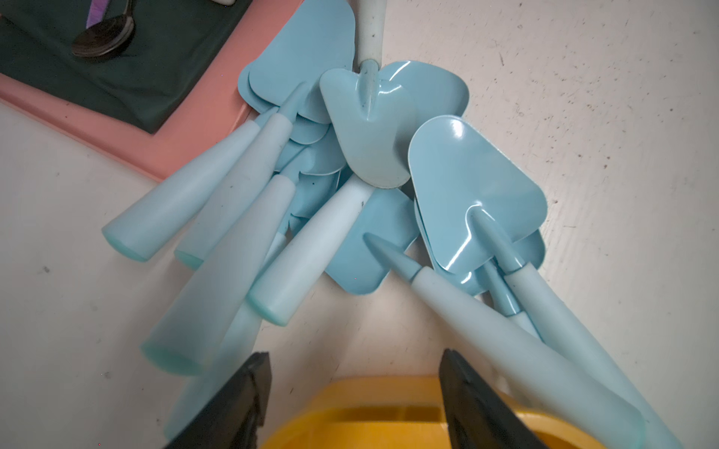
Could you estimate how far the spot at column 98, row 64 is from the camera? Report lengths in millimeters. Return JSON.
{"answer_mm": 206}
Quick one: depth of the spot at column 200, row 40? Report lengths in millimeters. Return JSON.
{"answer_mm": 209}
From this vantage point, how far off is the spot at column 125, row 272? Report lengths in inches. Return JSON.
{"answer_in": 7.3}
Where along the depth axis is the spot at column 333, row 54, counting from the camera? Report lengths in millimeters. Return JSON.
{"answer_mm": 188}
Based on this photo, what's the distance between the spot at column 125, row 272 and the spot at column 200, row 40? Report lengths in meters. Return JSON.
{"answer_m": 0.182}
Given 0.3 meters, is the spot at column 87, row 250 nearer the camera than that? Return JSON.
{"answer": true}
